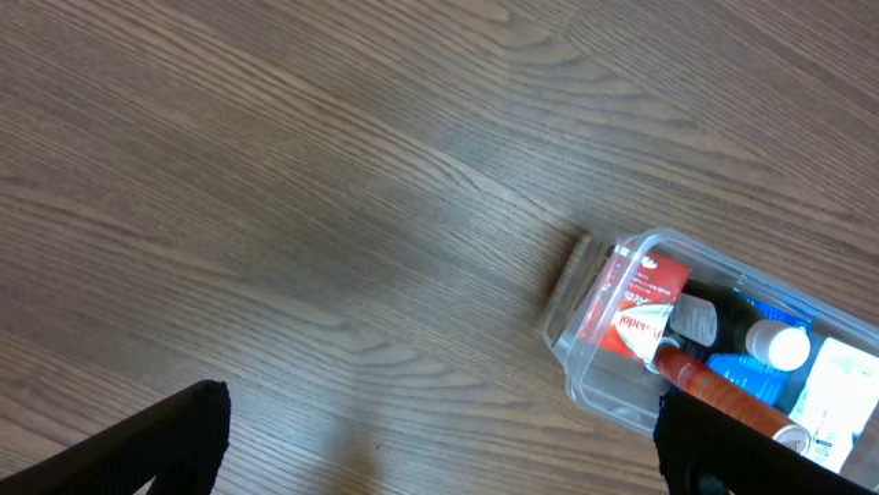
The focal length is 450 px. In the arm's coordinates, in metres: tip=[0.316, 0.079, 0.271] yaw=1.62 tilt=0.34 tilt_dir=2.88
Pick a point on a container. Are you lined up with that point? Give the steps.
Container: pixel (596, 288)
Going straight down, the gripper lands at: (403, 245)
Offset right in the image ≈ 0.135 m
Offset up in the image ≈ -0.023 m
Image right, in the arm's axes = (cos(yaw), sin(yaw)) = (cos(1.62), sin(1.62)) = (-0.049, 0.999)
Image up, in the arm's axes = (-sin(yaw), cos(yaw)) = (-0.999, -0.049)
Move = offset right × image right + offset up × image up = 0.135 × (-0.049, 0.999) + (-0.023) × (-0.999, -0.049) = (0.016, 0.136) m
Goal = tip + move = (0.316, 0.079) + (0.016, 0.136) = (0.332, 0.215) m
Distance to move = √(0.016² + 0.136²) = 0.137 m
Lined up (within 0.02 m)? 0.137 ≥ 0.02, so no
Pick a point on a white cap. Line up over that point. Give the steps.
White cap: pixel (776, 341)
Going straight down, the gripper lands at: (403, 245)
Offset right in the image ≈ 0.239 m
Offset up in the image ≈ -0.050 m
Image right, in the arm's axes = (cos(yaw), sin(yaw)) = (cos(1.62), sin(1.62)) = (-0.049, 0.999)
Image up, in the arm's axes = (-sin(yaw), cos(yaw)) = (-0.999, -0.049)
Move = offset right × image right + offset up × image up = 0.239 × (-0.049, 0.999) + (-0.050) × (-0.999, -0.049) = (0.038, 0.241) m
Goal = tip + move = (0.316, 0.079) + (0.038, 0.241) = (0.354, 0.320) m
Distance to move = √(0.038² + 0.241²) = 0.244 m
Lined up before moving (within 0.02 m)? 0.244 ≥ 0.02, so no
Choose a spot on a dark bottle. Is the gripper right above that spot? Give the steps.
Dark bottle: pixel (716, 318)
Going straight down, the gripper lands at: (403, 245)
Offset right in the image ≈ 0.232 m
Offset up in the image ≈ -0.047 m
Image right, in the arm's axes = (cos(yaw), sin(yaw)) = (cos(1.62), sin(1.62)) = (-0.049, 0.999)
Image up, in the arm's axes = (-sin(yaw), cos(yaw)) = (-0.999, -0.049)
Move = offset right × image right + offset up × image up = 0.232 × (-0.049, 0.999) + (-0.047) × (-0.999, -0.049) = (0.036, 0.234) m
Goal = tip + move = (0.316, 0.079) + (0.036, 0.234) = (0.352, 0.313) m
Distance to move = √(0.036² + 0.234²) = 0.237 m
Lined up (within 0.02 m)? 0.237 ≥ 0.02, so no
